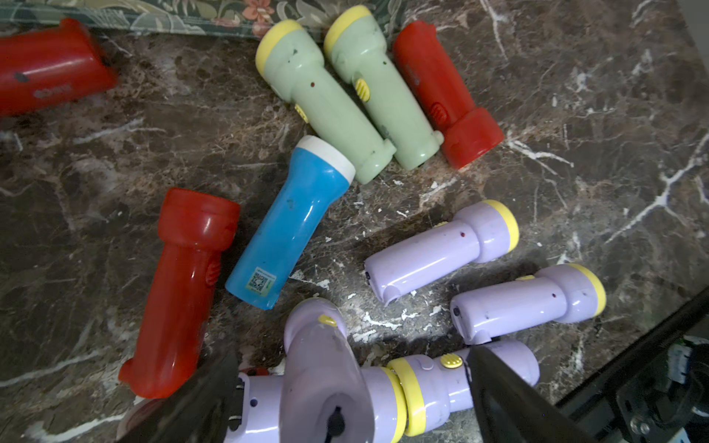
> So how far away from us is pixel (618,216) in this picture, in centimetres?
27.3 centimetres.
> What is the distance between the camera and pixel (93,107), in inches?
7.3 inches.
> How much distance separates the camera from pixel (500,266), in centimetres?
23.9 centimetres.
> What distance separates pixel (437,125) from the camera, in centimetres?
22.0 centimetres.
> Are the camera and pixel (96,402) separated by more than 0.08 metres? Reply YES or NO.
YES.
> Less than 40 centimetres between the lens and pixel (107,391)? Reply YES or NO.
YES.
